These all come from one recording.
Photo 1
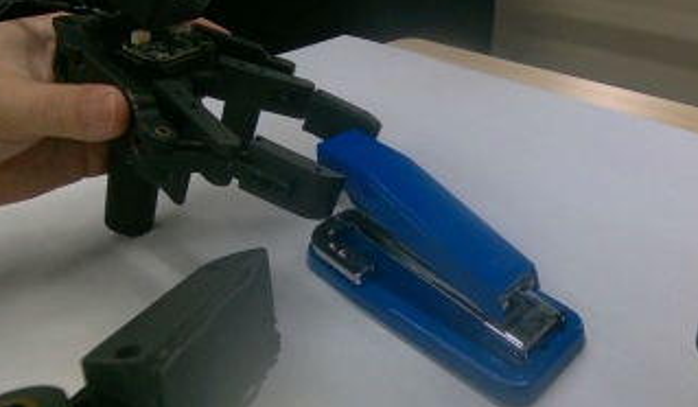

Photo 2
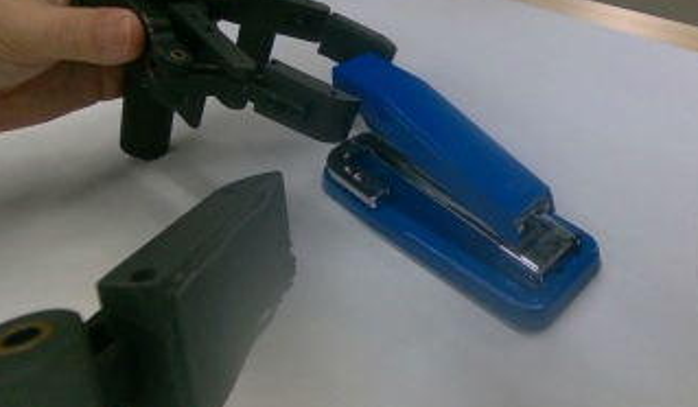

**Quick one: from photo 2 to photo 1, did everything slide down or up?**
down

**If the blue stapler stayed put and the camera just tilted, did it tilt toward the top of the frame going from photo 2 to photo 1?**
yes

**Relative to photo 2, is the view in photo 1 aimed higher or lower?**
higher

